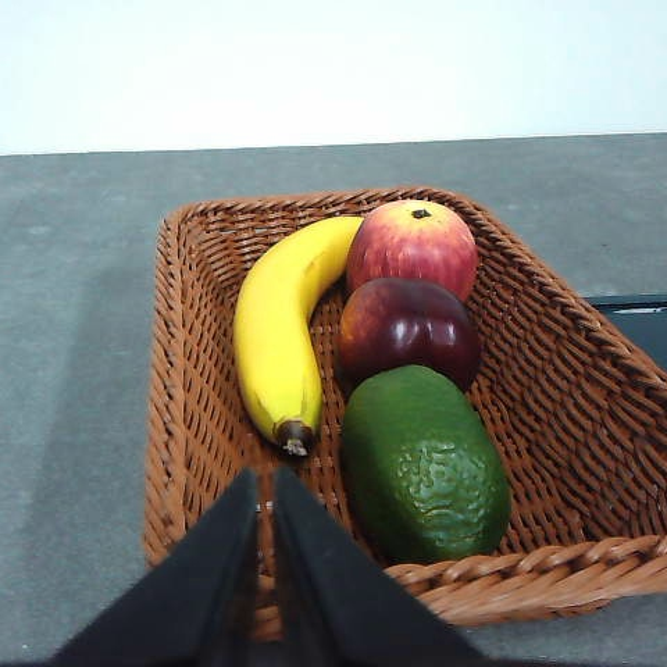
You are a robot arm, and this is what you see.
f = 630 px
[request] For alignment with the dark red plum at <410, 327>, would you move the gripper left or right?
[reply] Right.
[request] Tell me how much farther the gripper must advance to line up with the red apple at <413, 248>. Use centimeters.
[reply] 21.2 centimeters.
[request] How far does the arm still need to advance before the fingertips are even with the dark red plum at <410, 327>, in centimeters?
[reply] 15.3 centimeters.
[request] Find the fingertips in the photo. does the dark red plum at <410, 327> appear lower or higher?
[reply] Higher.
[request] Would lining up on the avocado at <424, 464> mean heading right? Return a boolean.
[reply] True
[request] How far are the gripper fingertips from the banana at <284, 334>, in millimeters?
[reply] 172 millimeters.
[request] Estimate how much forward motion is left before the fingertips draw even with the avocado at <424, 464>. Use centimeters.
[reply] 7.6 centimeters.
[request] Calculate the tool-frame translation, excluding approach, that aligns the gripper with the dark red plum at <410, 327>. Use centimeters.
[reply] 6.2 centimeters to the right and 2.2 centimeters down.
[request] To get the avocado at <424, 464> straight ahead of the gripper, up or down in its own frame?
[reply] Down.
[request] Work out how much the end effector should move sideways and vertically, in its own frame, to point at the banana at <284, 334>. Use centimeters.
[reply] 0.7 centimeters to the right and 3.1 centimeters down.
